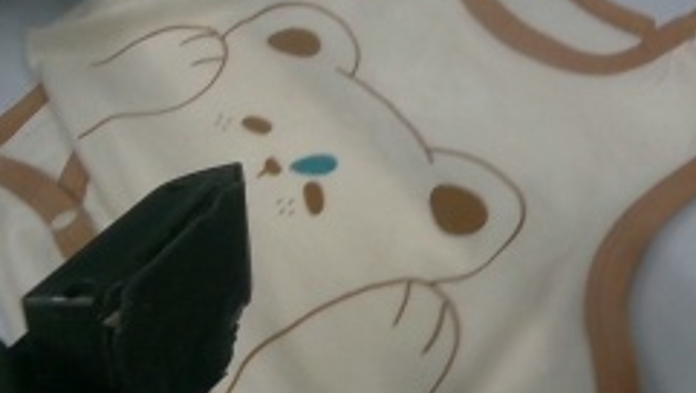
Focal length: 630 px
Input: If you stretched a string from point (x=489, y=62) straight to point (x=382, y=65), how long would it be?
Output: 1.7in
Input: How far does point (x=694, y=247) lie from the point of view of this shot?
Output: 7.4in
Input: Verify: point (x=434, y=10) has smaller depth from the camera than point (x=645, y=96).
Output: nope
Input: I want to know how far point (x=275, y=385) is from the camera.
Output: 7.5in
